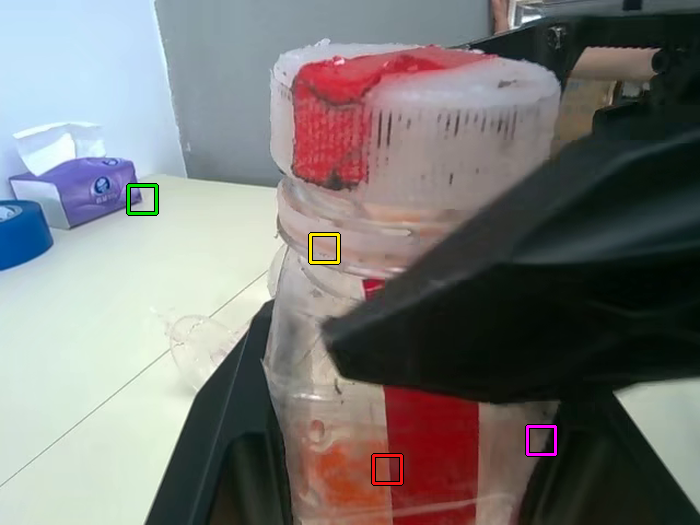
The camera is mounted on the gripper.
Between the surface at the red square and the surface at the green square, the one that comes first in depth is the surface at the red square.
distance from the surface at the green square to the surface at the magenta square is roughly 68.0 centimetres
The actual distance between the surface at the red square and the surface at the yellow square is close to 3.3 centimetres.
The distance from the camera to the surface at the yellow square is 5.9 centimetres.
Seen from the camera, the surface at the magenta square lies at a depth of 6.2 centimetres.
